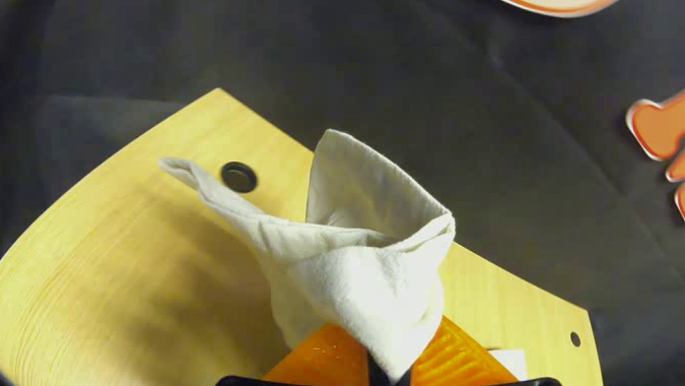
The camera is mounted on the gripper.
> For the log: distance between the spot at 163,343 and the spot at 666,161? [cm] Just the number.
70.1
> Looking at this photo, what's the depth of the spot at 344,367? [cm] Just the number.
9.2
> In the actual world, the spot at 344,367 is how far from the spot at 598,17? [cm] Just the number.
41.6
> Quick one: depth of the spot at 175,362? [cm] Just the number.
25.6
